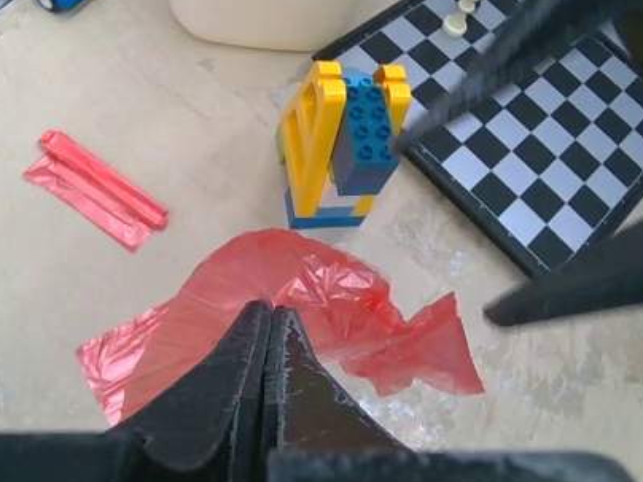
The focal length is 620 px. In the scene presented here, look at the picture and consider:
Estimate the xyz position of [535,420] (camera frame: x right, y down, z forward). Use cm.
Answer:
(17.6, 14.8, 51.9)

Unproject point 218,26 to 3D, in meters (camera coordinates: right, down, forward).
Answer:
(-0.096, -0.200, 0.566)

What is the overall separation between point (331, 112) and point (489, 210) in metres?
0.211

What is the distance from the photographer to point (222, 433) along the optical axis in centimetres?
7.6

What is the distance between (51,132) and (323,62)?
9.38 inches

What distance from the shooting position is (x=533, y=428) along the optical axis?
0.517 m

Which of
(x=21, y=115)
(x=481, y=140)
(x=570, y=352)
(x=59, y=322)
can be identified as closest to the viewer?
(x=59, y=322)

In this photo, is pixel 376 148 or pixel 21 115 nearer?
pixel 376 148

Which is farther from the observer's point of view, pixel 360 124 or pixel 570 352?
pixel 570 352

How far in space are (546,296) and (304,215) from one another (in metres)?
0.354

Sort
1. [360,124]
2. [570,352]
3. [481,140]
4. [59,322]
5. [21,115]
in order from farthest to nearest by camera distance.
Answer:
1. [481,140]
2. [570,352]
3. [21,115]
4. [59,322]
5. [360,124]

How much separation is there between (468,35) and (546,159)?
159 mm

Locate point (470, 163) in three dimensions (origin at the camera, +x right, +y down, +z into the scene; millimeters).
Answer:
(139, -74, 584)

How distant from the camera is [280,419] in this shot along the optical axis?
8.2 centimetres

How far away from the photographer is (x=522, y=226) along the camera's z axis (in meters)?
0.570

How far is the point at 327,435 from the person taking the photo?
3.03 inches

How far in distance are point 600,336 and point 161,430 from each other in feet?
1.854

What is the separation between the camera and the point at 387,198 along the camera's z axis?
57.0cm

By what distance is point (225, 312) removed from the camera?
160 mm

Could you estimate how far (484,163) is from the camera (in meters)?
0.589

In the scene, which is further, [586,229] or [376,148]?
[586,229]

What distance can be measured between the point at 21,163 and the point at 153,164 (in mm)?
106

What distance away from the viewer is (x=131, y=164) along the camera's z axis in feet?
1.709
